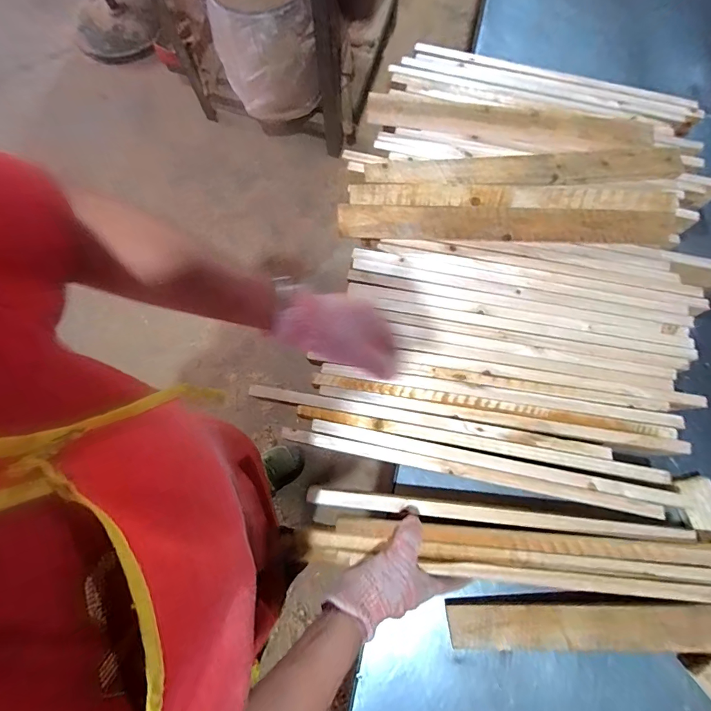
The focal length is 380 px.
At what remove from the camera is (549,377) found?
0.542 m

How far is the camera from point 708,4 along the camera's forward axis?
85.3 centimetres

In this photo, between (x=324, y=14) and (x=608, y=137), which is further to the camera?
(x=324, y=14)

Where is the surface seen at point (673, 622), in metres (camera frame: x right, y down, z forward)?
(0.390, 0.328, 0.470)

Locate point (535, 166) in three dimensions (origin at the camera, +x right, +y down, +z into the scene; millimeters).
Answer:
(288, -302, 612)

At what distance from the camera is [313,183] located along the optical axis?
1.636m

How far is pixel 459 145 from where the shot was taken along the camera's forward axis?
65.0 cm

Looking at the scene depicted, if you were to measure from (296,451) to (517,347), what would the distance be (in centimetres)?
92.7

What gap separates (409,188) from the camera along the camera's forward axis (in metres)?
0.586

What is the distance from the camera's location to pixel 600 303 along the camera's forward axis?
57.2 centimetres

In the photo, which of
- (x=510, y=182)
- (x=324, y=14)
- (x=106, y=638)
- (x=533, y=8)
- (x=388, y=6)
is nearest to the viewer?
(x=106, y=638)

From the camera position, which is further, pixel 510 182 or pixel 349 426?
pixel 510 182

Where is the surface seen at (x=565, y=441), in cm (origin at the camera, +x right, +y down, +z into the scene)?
(28.7, 11.8, 52.3)

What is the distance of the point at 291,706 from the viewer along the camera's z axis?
0.340 metres

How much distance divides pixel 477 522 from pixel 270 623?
0.422 m

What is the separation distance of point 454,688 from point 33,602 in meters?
0.546

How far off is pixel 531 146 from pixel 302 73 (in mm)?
856

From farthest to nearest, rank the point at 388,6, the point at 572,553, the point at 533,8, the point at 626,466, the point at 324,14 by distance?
the point at 388,6
the point at 324,14
the point at 533,8
the point at 626,466
the point at 572,553

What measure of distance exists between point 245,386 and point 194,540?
3.806 ft

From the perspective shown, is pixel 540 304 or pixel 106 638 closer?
pixel 106 638

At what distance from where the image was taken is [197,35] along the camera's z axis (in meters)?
1.473

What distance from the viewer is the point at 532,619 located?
1.614ft

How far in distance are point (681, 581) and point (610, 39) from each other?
1066 mm
